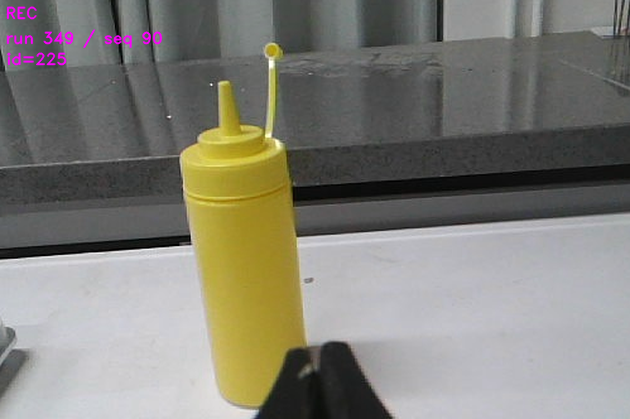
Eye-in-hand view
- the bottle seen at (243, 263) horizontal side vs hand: left
